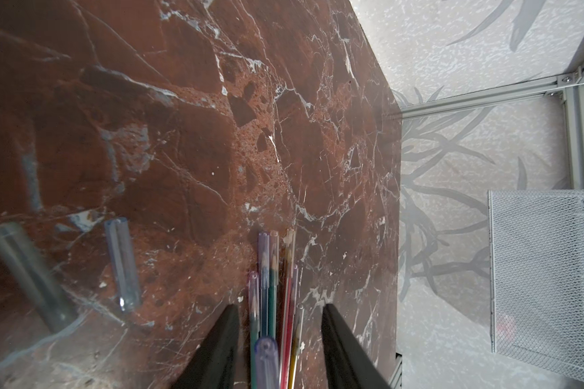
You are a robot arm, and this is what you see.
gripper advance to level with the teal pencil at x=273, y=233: 11 cm
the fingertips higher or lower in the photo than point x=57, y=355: higher
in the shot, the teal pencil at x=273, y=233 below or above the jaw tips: above
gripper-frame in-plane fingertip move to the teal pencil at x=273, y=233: 1 cm to the left / 5 cm down
